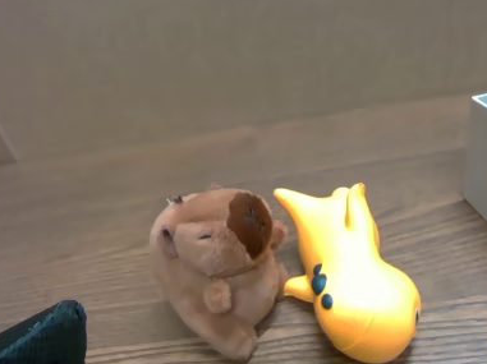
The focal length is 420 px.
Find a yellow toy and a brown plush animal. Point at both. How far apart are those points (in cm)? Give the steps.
Yellow toy: pixel (362, 295), depth: about 23.6 cm
Brown plush animal: pixel (217, 236), depth: about 24.5 cm
Gap in the image plane: about 9.0 cm
Depth gap = 24.5 - 23.6 = 0.9 cm
Distance = sqrt(gap in the image plane^2 + depth gap^2) = sqrt(9.0^2 + 0.9^2) = 9.0 cm
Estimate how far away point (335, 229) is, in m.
0.281
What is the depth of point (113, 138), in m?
0.620
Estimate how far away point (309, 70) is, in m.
0.576
